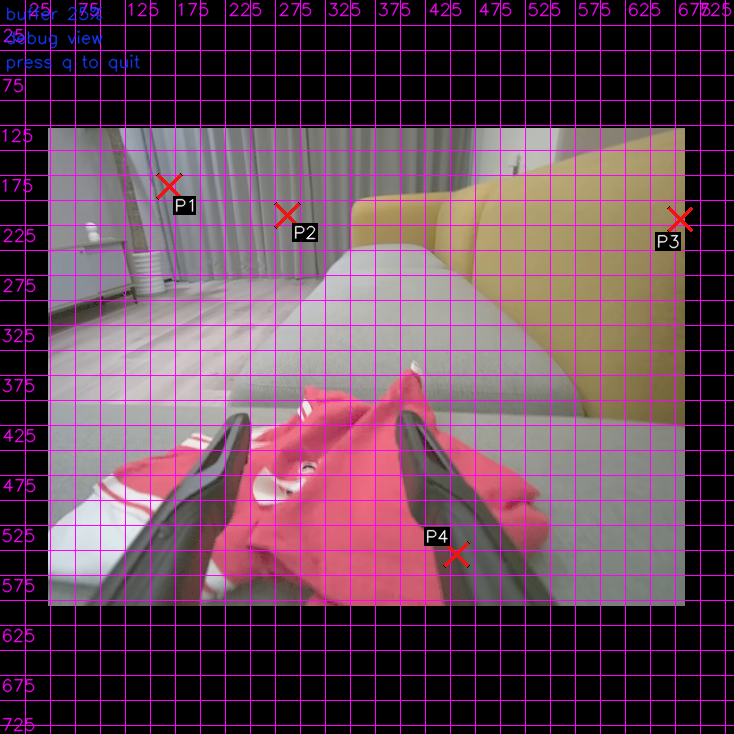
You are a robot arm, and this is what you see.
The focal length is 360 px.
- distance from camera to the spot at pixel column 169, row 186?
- The spot at pixel column 169, row 186 sits about 336.1 cm away.
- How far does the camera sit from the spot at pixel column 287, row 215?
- Looks like 342.5 cm.
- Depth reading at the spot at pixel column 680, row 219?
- The depth is 45.4 cm.
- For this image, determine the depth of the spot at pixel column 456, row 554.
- Around 6.7 cm.
